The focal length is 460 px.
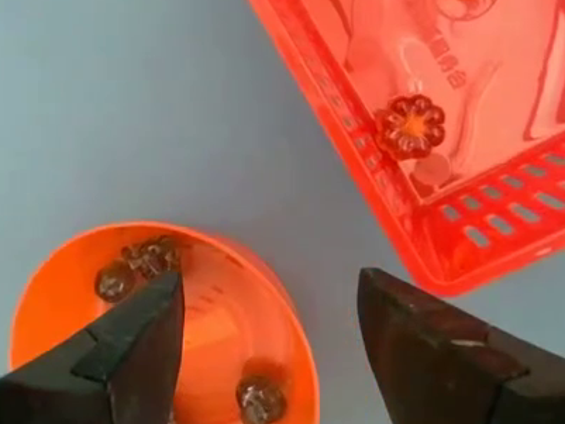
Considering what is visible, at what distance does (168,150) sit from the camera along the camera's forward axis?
19.2cm

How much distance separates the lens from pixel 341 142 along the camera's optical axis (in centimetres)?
12.7

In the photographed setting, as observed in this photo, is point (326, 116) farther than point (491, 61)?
No

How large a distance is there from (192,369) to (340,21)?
156 millimetres

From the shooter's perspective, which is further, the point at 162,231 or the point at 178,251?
the point at 178,251

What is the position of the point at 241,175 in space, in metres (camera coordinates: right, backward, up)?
(-0.018, -0.189, 0.015)

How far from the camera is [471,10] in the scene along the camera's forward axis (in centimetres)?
17.0

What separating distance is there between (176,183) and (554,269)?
14.8cm

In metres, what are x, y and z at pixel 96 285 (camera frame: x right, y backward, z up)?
(-0.078, -0.182, -0.031)

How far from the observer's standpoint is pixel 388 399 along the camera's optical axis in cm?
9.5

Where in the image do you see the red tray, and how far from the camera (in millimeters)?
(512, 124), 172 millimeters

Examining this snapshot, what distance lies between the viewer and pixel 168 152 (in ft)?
0.631

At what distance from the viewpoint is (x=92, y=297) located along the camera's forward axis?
18.8 centimetres

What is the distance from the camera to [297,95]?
0.600 ft

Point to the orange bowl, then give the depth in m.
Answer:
(219, 337), 0.196 m

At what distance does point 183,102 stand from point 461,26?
0.107 m

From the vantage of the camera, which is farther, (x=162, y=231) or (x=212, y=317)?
(x=212, y=317)

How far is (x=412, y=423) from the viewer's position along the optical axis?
85 millimetres

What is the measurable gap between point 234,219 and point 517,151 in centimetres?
10.7
